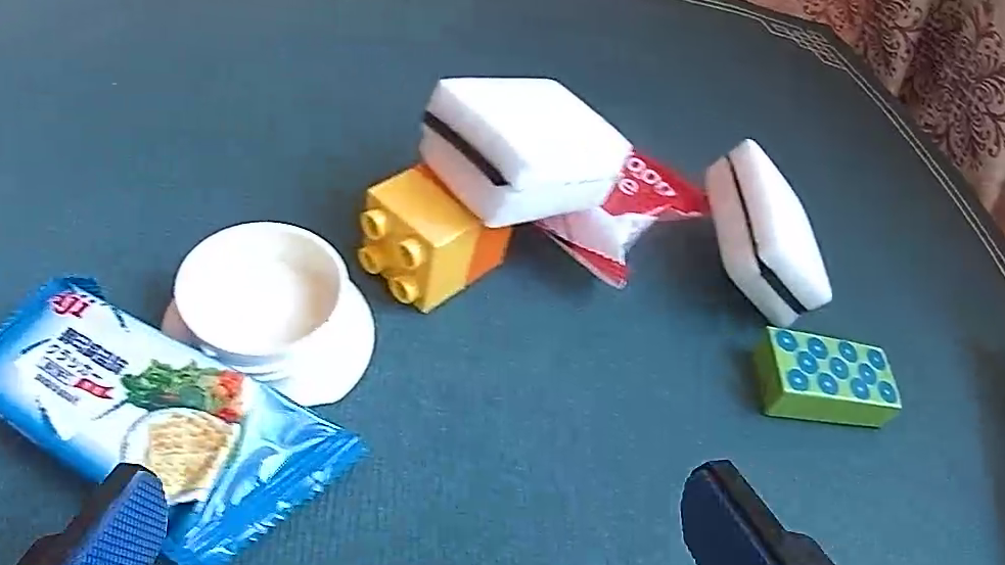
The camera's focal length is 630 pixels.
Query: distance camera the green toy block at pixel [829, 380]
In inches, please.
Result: 7.4 in.
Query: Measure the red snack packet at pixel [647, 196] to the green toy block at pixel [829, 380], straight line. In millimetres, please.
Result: 97 mm.
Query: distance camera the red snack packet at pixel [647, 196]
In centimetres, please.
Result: 22.5 cm.
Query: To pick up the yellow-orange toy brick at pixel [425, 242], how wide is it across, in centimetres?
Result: 4.5 cm.
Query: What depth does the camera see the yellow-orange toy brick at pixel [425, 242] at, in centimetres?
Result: 18.6 cm.
